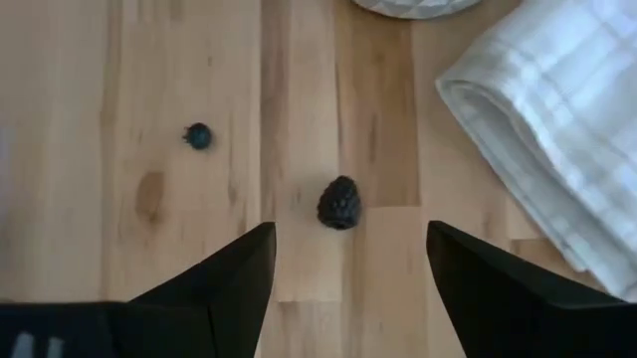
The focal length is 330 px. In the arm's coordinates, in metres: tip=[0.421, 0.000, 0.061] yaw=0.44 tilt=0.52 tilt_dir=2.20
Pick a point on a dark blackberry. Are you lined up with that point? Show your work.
Dark blackberry: at (339, 203)
Where the gripper would land: (358, 232)
Gap right in the picture ≈ -0.009 m
Gap up in the picture ≈ 0.014 m
Picture right, in the arm's axes = (cos(yaw), sin(yaw)) = (cos(0.44), sin(0.44)) = (0.905, 0.426)
Picture up, in the arm's axes = (-sin(yaw), cos(yaw)) = (-0.426, 0.905)
Move = gap right × picture right + gap up × picture up = -0.009 × (0.905, 0.426) + 0.014 × (-0.426, 0.905) = (-0.014, 0.009) m
Goal = tip + move = (0.421, 0.000) + (-0.014, 0.009) = (0.407, 0.009) m
Distance to move = √((-0.014)² + 0.009²) = 0.017 m
Lined up (within 0.02 m)? 0.017 < 0.02, so yes
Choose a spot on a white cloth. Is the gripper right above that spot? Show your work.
White cloth: at (557, 118)
Where the gripper would land: (358, 232)
Gap right in the picture ≈ 0.093 m
Gap up in the picture ≈ 0.051 m
Picture right, in the arm's axes = (cos(yaw), sin(yaw)) = (cos(0.44), sin(0.44)) = (0.905, 0.426)
Picture up, in the arm's axes = (-sin(yaw), cos(yaw)) = (-0.426, 0.905)
Move = gap right × picture right + gap up × picture up = 0.093 × (0.905, 0.426) + 0.051 × (-0.426, 0.905) = (0.062, 0.086) m
Goal = tip + move = (0.421, 0.000) + (0.062, 0.086) = (0.483, 0.086) m
Distance to move = √(0.062² + 0.086²) = 0.106 m
Lined up (within 0.02 m)? 0.106 ≥ 0.02, so no
